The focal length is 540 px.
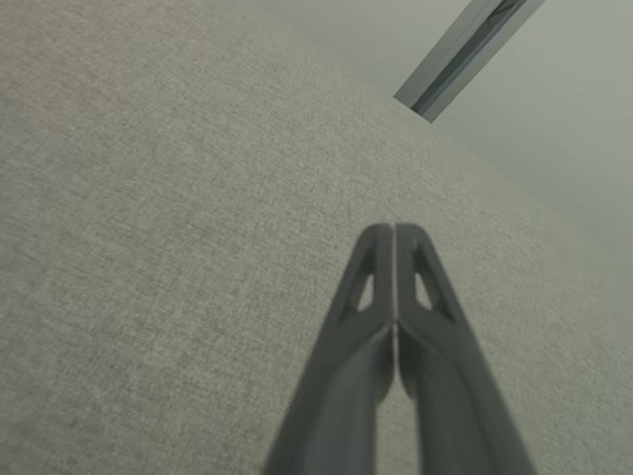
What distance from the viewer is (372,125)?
34.6 cm

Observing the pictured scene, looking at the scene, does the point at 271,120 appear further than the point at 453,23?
No

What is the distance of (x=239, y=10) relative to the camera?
36.2 centimetres

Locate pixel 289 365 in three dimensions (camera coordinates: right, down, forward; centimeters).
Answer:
(-0.8, 4.3, 18.8)

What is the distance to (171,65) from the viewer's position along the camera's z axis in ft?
0.860

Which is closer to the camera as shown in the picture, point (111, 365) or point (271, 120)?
point (111, 365)

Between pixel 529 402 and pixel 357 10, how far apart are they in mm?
553

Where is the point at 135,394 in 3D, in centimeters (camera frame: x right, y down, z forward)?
(-4.8, 4.2, 15.9)

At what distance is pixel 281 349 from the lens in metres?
0.190

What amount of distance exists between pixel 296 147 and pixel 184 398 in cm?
14.4

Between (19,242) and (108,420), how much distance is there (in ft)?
0.188

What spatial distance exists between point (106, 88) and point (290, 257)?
0.100 metres

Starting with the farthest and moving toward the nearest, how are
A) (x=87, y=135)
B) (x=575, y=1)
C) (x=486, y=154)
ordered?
(x=486, y=154), (x=575, y=1), (x=87, y=135)

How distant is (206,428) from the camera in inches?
6.43

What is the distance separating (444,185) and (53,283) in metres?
0.243

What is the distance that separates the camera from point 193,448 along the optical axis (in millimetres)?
159

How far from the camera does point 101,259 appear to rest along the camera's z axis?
177mm

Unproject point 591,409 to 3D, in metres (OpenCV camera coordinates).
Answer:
(0.141, 0.089, 0.263)

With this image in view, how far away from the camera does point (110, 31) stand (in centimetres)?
25.5

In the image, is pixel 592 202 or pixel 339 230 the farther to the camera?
pixel 592 202

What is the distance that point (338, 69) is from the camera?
1.289ft

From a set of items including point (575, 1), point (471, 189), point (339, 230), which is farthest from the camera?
point (575, 1)

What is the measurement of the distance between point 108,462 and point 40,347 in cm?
3.5
